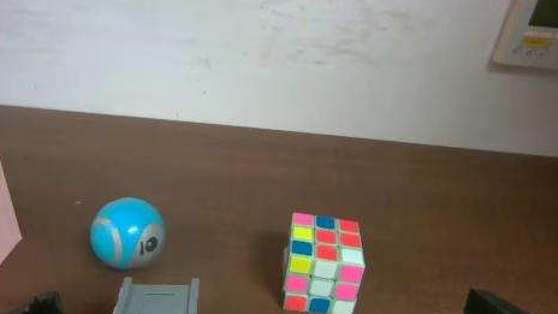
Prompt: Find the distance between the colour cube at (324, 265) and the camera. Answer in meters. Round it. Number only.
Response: 0.29

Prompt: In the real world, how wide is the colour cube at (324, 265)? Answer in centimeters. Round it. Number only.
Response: 6

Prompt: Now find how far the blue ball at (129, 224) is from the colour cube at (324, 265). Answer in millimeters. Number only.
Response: 154

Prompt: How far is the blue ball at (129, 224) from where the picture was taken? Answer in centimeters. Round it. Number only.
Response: 31

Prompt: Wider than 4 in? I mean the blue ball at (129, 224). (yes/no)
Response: No.

